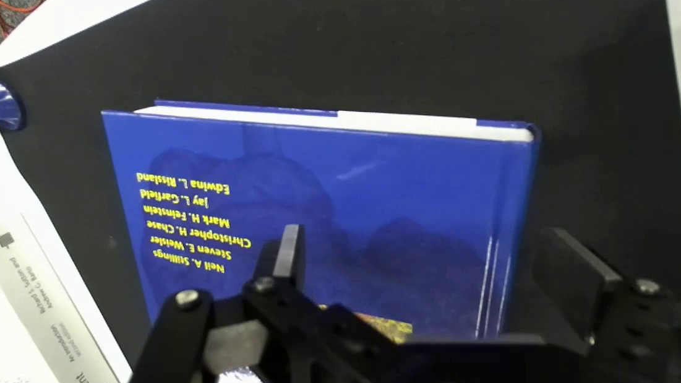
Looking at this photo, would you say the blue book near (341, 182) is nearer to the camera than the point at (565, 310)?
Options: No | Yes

No

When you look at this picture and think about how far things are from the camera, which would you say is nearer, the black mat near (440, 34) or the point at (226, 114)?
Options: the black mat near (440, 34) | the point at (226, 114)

the black mat near (440, 34)

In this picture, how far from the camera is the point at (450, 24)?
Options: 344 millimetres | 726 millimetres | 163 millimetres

163 millimetres

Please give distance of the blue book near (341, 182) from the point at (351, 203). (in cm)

1.0 centimetres

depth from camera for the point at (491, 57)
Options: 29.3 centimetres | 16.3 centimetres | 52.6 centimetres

16.3 centimetres

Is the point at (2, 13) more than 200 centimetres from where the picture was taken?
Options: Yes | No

No

